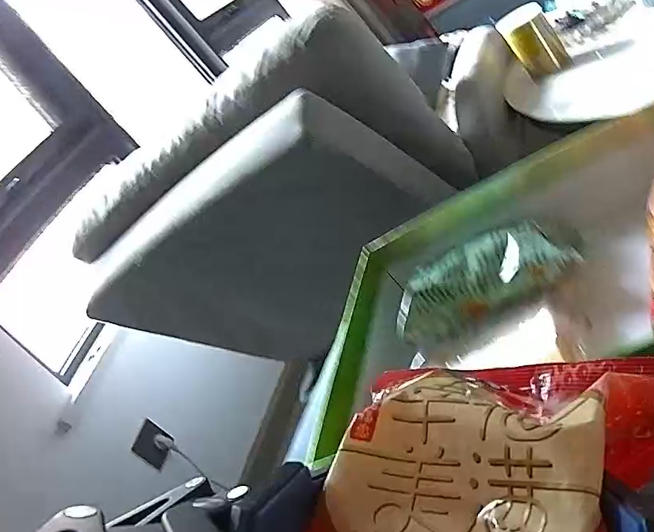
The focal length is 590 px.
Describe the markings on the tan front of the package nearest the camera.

Dark outlined characters and lines

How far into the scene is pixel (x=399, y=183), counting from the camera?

27.2 inches.

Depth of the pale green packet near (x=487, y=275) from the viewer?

13.8 inches.

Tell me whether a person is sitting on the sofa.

No, nobody is sitting on the sofa.

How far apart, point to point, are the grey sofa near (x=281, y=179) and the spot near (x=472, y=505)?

21.9 inches.

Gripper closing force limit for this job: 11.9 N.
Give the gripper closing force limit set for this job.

11.9 N

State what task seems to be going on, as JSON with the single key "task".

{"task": "handling packaged items at a green-edged container"}

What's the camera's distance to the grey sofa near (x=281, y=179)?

25.3 inches.

